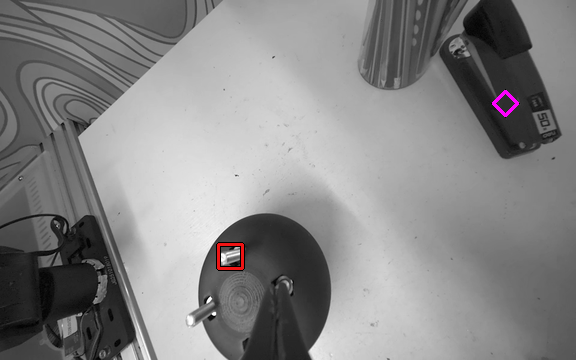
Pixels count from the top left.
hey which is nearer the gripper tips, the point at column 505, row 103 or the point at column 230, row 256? point at column 230, row 256
